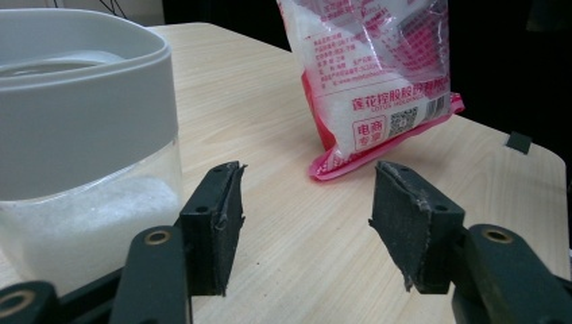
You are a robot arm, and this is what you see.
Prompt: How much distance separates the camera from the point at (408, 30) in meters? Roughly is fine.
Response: Approximately 0.21 m.

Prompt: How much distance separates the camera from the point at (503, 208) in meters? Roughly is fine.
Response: Approximately 0.23 m.

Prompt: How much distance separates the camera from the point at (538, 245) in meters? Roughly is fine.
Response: Approximately 0.20 m.

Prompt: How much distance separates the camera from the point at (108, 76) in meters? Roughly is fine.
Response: Approximately 0.09 m.

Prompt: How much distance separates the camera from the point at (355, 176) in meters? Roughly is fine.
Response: Approximately 0.23 m.

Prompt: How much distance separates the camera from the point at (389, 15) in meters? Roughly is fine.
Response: Approximately 0.20 m.

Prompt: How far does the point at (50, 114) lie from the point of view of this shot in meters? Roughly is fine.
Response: I'd say 0.08 m.

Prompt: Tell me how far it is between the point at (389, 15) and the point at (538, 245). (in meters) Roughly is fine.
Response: Roughly 0.19 m in a straight line.

